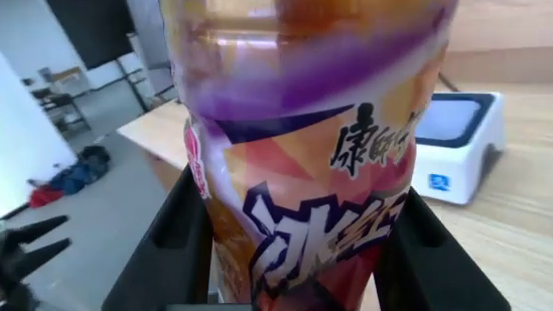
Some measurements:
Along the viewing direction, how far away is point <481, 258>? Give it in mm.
284
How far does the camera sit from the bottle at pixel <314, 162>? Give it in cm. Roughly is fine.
7
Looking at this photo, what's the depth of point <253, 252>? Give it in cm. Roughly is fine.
8
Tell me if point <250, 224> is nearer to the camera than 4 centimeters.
no
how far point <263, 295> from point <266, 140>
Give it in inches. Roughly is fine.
2
